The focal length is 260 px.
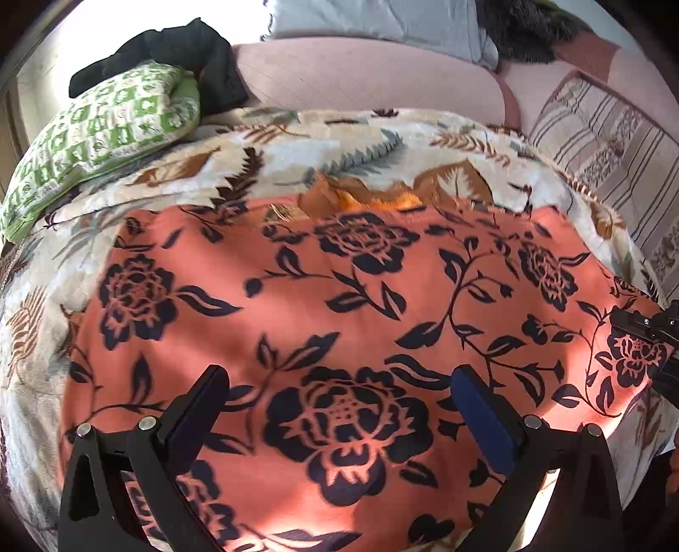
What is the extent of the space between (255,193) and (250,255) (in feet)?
0.438

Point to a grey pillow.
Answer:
(374, 18)

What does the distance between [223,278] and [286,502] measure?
12.8cm

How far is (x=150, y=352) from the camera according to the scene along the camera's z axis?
0.397 feet

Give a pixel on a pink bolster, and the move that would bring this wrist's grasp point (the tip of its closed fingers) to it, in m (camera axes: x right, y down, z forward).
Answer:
(364,76), offset (0.053, -0.468, 0.260)

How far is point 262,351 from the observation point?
5.26 inches

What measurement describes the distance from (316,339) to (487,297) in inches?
4.56

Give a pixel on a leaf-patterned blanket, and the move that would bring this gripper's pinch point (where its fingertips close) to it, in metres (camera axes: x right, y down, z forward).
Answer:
(296, 140), offset (-0.064, -0.266, 0.217)

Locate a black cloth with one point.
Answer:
(183, 51)

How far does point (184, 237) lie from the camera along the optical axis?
6.52 inches

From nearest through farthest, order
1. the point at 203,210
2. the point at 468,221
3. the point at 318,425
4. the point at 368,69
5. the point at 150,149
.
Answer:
the point at 318,425, the point at 203,210, the point at 468,221, the point at 150,149, the point at 368,69

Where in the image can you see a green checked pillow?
(106, 131)

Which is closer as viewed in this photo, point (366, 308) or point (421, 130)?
point (366, 308)

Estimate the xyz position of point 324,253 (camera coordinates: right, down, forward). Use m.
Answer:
(-0.009, -0.025, 0.172)

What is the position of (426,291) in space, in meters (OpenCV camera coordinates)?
(0.055, 0.000, 0.156)

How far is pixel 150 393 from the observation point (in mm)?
106

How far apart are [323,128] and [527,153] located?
49.4 centimetres

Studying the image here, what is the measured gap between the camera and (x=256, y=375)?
0.410 ft

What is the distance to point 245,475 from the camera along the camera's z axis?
0.091m

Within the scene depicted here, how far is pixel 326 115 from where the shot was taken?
1.373ft

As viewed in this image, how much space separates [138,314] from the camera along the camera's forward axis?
0.423 ft

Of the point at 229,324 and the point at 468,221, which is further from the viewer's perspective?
the point at 468,221
